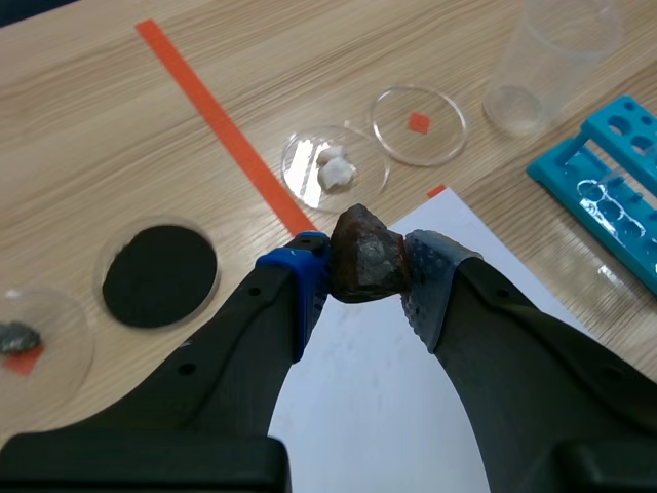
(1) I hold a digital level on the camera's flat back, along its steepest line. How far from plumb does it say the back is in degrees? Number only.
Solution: 65
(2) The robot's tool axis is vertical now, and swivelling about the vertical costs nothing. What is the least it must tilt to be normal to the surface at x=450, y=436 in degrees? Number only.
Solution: 0
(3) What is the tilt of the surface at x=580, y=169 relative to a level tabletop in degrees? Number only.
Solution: 2
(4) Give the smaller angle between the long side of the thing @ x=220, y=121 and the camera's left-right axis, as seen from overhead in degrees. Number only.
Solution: 54
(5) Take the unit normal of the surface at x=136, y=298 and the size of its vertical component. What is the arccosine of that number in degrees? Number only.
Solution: 2
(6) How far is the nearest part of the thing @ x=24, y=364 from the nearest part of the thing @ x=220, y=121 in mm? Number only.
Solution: 188
